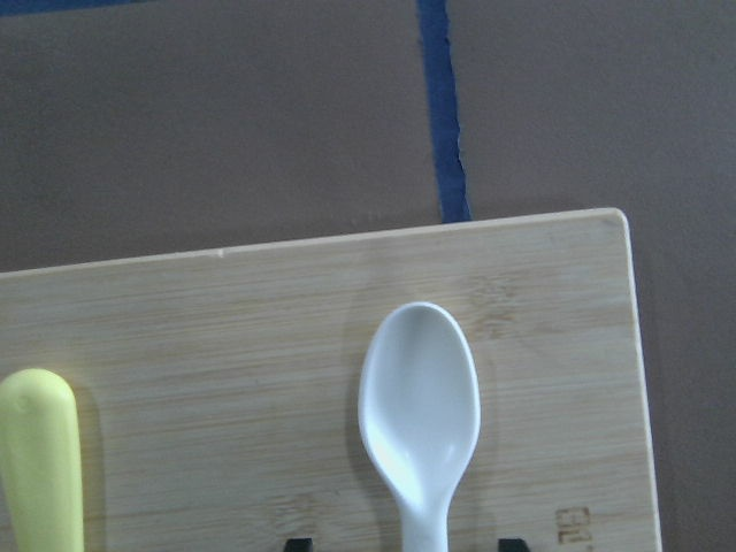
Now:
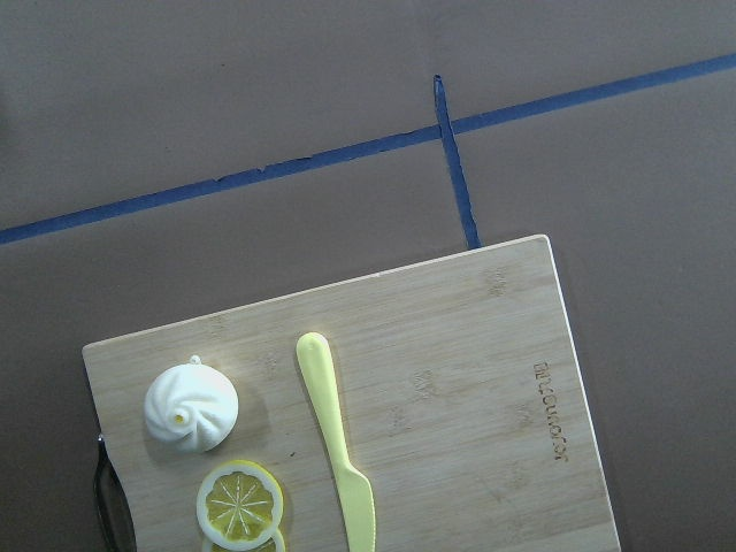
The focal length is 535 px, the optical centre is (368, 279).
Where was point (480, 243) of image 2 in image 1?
[468, 213]
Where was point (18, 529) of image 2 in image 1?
out of view
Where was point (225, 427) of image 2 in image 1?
out of view
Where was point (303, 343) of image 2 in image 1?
[6, 393]
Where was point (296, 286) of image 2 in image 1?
[44, 257]
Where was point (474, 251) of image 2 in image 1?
[452, 227]
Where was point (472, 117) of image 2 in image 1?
out of view
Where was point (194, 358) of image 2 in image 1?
out of view
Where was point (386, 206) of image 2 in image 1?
[273, 105]
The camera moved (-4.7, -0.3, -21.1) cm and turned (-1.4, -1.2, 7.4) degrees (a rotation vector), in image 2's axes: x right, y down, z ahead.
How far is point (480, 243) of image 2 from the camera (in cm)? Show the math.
Match in image 1: (468, 213)
Lens distortion: small
Corrected for the turn = (468, 213) rotated by (1.4, 1.2, -7.4) degrees = (470, 186)
Shift in y = 186 - 243 = -57 px
Pixels from centre = 186 - 279 = -93 px
Depth = (focal length * move down - pixels from centre * move ahead) / shift = (535 * (-0.3) - (-93) * (-21.1)) / (-57) = (-160.5 - 1962.3) / (-57) = -2122.8 / (-57) = 37.2 cm
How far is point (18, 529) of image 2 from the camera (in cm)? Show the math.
Match in image 1: out of view, so can't triangulate
Depth ~ 38.2 cm
